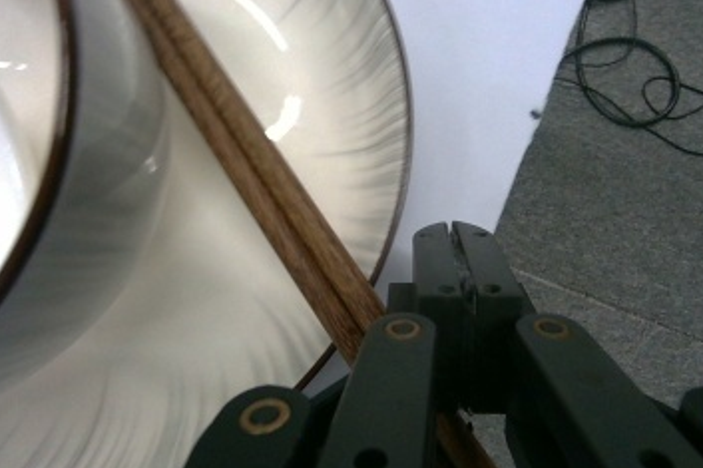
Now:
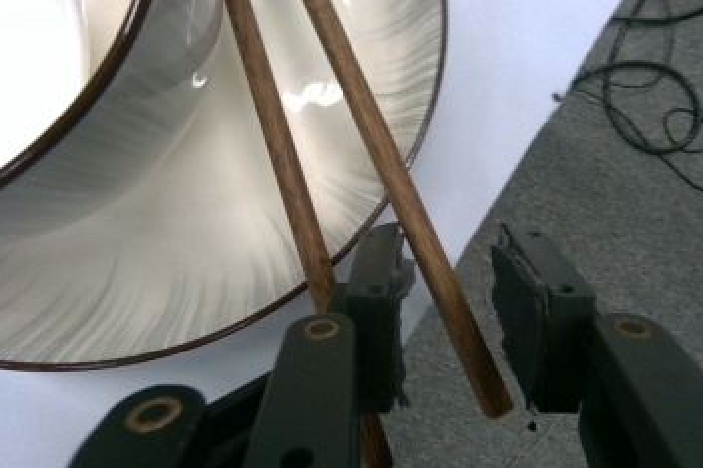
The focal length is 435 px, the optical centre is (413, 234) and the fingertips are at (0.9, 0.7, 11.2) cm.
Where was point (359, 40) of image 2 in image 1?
[319, 98]
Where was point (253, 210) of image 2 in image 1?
[243, 295]
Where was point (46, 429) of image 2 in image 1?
out of view
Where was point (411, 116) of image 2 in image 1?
[387, 173]
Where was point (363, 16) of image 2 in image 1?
[317, 72]
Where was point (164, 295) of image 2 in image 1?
[162, 409]
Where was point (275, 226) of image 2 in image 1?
[268, 310]
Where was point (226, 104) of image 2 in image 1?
[196, 174]
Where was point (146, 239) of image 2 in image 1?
[135, 350]
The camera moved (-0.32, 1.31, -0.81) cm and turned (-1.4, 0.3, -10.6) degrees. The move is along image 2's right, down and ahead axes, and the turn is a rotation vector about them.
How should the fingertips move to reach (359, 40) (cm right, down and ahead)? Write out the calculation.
Same point in image 1: (319, 98)
Lens distortion: small
Without the rotation = (319, 98) rotated by (1.4, -0.3, 10.6) degrees = (344, 71)
Disparity in y = 71 - 40 = 31 px
Pixels from centre = 71 - 234 = -163 px
Depth = (focal length × move down - pixels from centre × move ahead) / disparity = (435 × 1.31 - (-163) × (-0.81)) / 31 = (569.85 - 132.03) / 31 = 437.82 / 31 = 14.1 cm
Right of the camera = (x - centre x) × depth / focal length = (359 - 413) × 14.1 / 435 = -1.8 cm
Down from the camera = (y - centre y) × depth / focal length = (40 - 234) × 14.1 / 435 = -6.3 cm
Offset = (right, down, depth) - fingertips = (-1.8, -6.3, 14.1) - (0.9, 0.7, 11.2) = (-2.7, -7.0, 2.9) cm
If I closed now, would that point be between the fingertips? no
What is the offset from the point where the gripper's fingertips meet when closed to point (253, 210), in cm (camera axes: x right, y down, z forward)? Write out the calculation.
Same point in image 1: (243, 295)
Lens distortion: small
Without the rotation = (243, 295) rotated by (1.4, -0.3, 10.6) degrees = (233, 252)
Disparity in y = 252 - 210 = 42 px
Pixels from centre = 252 - 234 = 18 px
Depth = (focal length × move down - pixels from centre × move ahead) / disparity = (435 × 1.31 - 18 × (-0.81)) / 42 = (569.85 - (-14.58)) / 42 = 584.43 / 42 = 13.9 cm
Right of the camera = (x - centre x) × depth / focal length = (253 - 413) × 13.9 / 435 = -5.1 cm
Down from the camera = (y - centre y) × depth / focal length = (210 - 234) × 13.9 / 435 = -0.8 cm
Offset = (right, down, depth) - fingertips = (-5.1, -0.8, 13.9) - (0.9, 0.7, 11.2) = (-6.0, -1.5, 2.7) cm
If I closed now, would that point be between the fingertips? no
